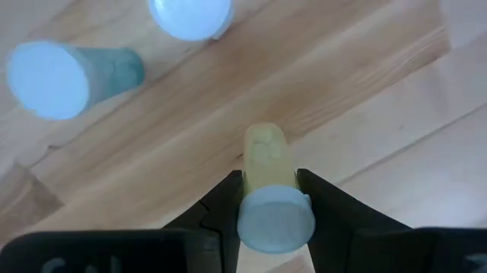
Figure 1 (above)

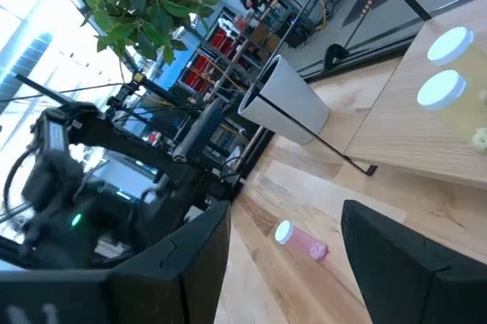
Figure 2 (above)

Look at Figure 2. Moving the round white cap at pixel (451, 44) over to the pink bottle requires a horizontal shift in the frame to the left.
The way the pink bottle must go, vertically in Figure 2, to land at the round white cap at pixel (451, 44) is up.
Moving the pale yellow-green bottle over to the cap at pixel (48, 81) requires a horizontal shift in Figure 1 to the left.
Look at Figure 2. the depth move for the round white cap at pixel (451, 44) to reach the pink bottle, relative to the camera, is farther
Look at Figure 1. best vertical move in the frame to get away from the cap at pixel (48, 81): down
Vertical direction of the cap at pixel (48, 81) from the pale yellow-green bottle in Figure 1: up
